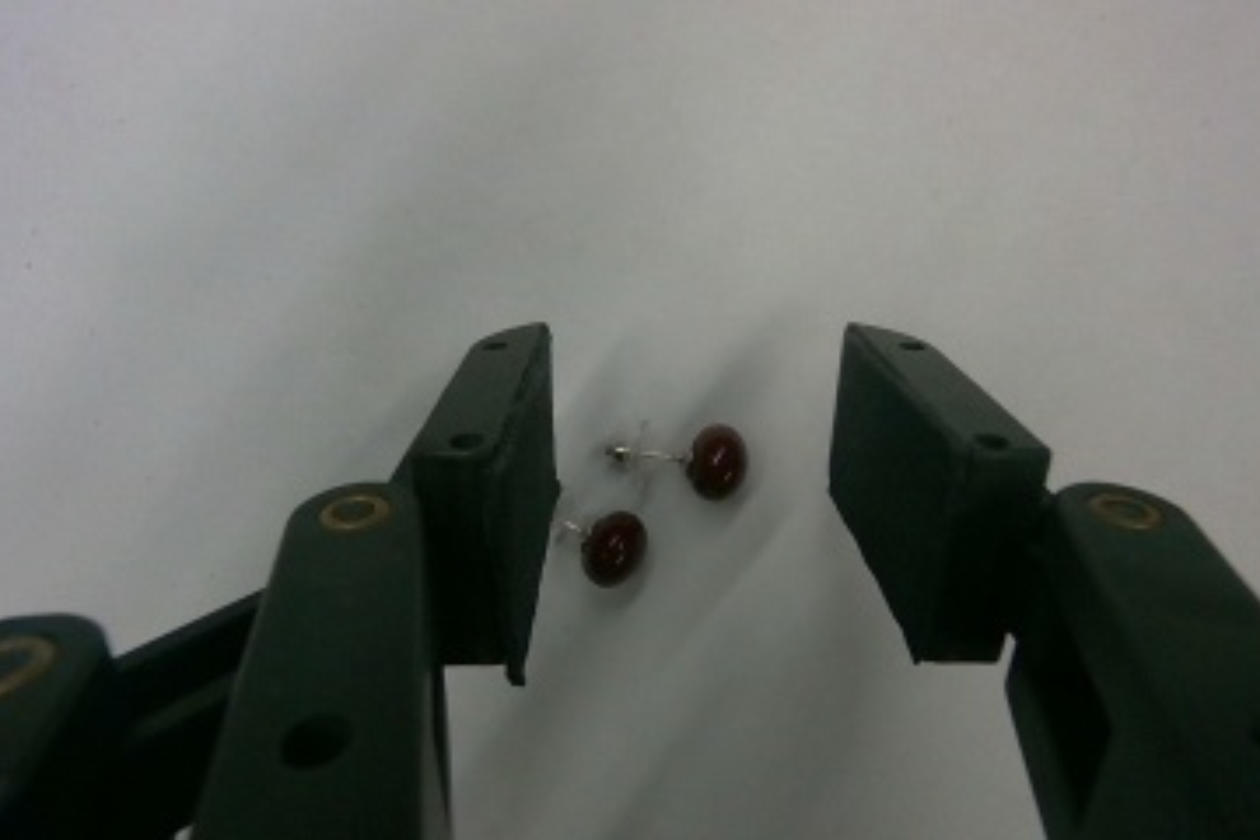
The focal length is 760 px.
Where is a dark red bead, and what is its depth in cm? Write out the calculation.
Pixel: (719, 449)
Edges: (709, 498), (727, 427)
Size in the image = √((727 - 709)² + (498 - 427)²) = 73 px
Physical size ≈ 1.1 cm
Depth = focal length · physical size / size in the image = 760 · 1.1 / 73 = 11.5 cm
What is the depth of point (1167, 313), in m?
0.123
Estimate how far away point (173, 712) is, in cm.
6.4
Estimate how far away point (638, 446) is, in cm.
12.0
